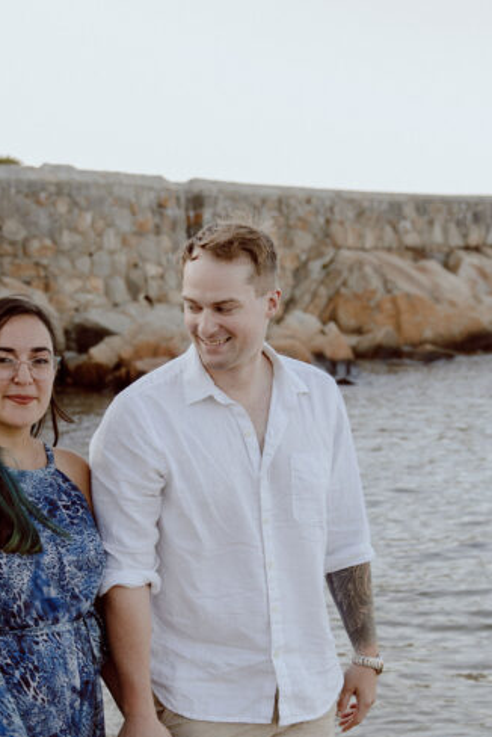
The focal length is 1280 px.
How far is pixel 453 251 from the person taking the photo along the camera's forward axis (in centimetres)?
2748

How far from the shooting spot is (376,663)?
9.74 ft

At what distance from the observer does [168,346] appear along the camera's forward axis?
61.3 feet

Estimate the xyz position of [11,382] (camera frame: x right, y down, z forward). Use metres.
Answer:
(-0.50, 0.03, 2.71)

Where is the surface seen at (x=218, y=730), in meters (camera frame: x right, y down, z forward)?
(-0.06, 0.76, 2.64)

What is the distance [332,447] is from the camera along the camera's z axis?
2911 millimetres

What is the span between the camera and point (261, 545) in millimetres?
2696

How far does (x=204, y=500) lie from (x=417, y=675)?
384cm

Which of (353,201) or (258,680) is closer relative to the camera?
(258,680)

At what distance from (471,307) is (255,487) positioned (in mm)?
23686

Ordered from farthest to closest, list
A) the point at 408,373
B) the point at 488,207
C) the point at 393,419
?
the point at 488,207 > the point at 408,373 > the point at 393,419

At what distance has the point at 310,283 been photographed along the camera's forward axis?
24053mm

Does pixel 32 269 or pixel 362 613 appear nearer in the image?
pixel 362 613

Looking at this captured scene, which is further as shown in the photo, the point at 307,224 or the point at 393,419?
the point at 307,224

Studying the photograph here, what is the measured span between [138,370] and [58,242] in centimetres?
242

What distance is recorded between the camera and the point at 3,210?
710 inches

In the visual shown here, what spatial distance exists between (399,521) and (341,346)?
12.2m

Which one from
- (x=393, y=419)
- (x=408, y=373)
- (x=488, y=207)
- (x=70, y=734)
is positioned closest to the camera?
(x=70, y=734)

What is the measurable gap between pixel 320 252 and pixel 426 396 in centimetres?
617

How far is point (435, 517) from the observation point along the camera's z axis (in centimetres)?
1051

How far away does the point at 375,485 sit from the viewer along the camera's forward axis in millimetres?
12098

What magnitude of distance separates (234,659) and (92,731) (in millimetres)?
341

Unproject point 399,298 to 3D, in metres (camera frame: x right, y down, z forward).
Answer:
(2.92, -1.31, 24.81)
